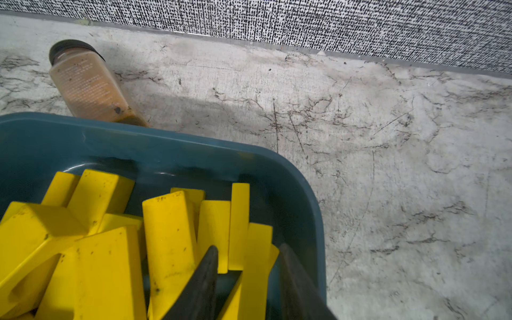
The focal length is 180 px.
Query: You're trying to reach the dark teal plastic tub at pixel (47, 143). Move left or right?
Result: Left!
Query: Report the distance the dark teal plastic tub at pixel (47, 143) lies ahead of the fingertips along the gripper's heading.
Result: Around 6.4 cm to go.
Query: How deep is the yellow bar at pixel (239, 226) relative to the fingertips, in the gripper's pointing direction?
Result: Around 4.2 cm to go.
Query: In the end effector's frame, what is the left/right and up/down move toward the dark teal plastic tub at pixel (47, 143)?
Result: Move the gripper 15.8 cm to the left and 3.3 cm up.
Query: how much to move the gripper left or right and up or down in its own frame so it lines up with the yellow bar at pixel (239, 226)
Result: Aligning the claw with the yellow bar at pixel (239, 226) in the end effector's frame takes 0.9 cm to the left and 2.3 cm down.
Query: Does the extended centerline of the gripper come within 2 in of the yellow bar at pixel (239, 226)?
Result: Yes.
